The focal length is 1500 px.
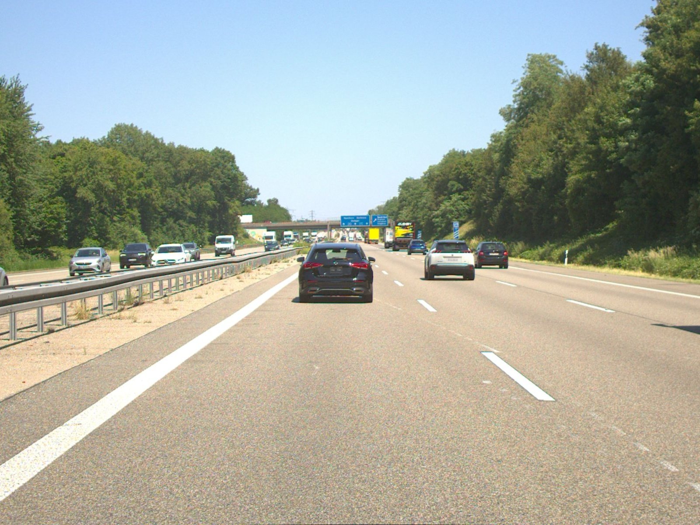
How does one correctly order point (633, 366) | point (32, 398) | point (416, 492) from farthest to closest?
point (633, 366) > point (32, 398) > point (416, 492)

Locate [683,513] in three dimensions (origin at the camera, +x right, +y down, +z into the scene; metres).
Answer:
(1.82, 1.36, 8.19)

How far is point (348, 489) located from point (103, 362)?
906 cm

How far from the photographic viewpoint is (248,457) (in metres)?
10.1

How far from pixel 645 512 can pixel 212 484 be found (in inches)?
101

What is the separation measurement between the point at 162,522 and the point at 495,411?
5.42m

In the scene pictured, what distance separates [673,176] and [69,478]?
72189 millimetres

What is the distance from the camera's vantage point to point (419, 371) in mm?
16579

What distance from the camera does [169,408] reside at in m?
12.9

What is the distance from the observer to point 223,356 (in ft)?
59.8

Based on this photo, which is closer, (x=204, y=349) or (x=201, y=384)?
(x=201, y=384)

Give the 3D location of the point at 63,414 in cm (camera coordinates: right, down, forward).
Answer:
(-243, 128, 1270)

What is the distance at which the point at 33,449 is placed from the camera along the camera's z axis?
10371 millimetres

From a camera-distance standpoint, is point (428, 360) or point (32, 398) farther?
point (428, 360)

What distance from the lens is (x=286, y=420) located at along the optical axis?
476 inches

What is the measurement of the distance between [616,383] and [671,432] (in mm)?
3676

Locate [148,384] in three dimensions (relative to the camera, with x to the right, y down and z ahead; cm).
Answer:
(-199, 120, 1483)

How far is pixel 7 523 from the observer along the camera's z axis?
7778 millimetres

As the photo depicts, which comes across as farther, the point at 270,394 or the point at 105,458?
the point at 270,394

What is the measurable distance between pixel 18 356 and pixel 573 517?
11.5 metres

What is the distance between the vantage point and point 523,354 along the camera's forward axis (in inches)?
753

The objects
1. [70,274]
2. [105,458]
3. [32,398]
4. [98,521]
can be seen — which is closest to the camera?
[98,521]

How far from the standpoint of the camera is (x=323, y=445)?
34.9 ft
